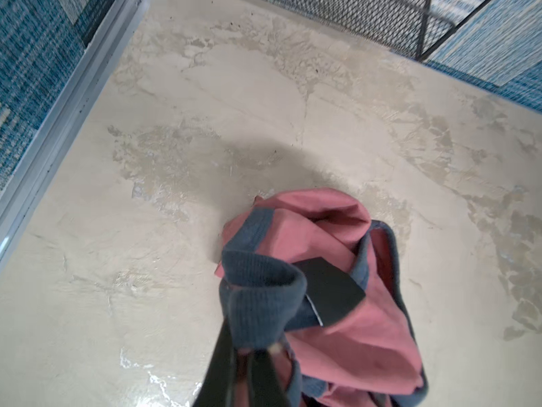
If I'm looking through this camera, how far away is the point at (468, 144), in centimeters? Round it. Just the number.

38

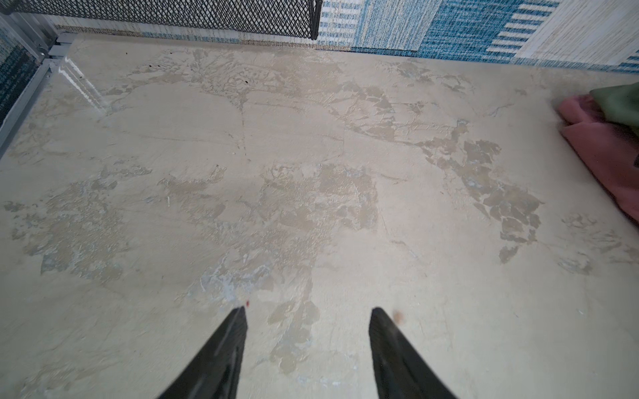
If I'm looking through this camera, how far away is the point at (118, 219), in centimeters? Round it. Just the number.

23

